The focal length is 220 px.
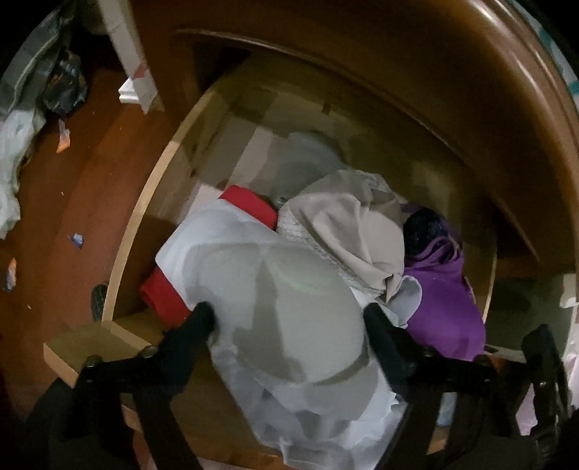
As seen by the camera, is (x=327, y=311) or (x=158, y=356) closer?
(x=158, y=356)

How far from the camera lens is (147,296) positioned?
0.463 feet

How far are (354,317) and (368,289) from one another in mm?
60

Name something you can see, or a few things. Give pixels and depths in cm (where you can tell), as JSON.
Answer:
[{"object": "wooden drawer", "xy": [123, 250], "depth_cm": 11.9}, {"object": "white bra", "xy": [275, 307], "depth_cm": 9.9}, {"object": "red garment", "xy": [250, 206]}]

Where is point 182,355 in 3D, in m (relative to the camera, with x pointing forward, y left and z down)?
(0.074, 0.042, 0.044)

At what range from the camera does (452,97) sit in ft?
0.203

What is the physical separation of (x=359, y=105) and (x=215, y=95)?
155 mm

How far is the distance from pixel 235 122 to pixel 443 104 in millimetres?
200

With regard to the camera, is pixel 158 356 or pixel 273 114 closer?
pixel 158 356

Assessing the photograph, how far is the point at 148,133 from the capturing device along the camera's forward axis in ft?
1.440

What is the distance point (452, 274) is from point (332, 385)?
19.5 centimetres

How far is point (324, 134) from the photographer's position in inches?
8.97

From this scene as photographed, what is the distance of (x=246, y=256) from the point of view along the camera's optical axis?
0.111m

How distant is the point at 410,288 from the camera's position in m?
0.162

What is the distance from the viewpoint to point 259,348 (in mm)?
96

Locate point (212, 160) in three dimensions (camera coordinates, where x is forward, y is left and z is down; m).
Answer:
(0.201, 0.076, -0.084)

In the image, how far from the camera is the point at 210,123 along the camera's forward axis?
164 millimetres

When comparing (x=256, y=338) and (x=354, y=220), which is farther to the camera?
(x=354, y=220)
